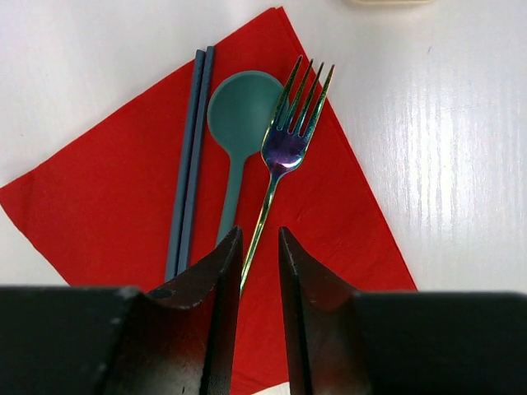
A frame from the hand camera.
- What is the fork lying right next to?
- the teal spoon
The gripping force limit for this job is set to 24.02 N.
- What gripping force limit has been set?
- The gripping force limit is 24.02 N.
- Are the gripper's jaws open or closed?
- The jaws are open, with a gap between them.
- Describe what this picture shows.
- A black gripper is held over a red napkin on a white surface, with a pair of dark chopsticks, a teal spoon and a shiny multicoloured fork laid out on it.
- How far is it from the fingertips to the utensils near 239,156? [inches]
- Around 2 inches to the utensils near 239,156.
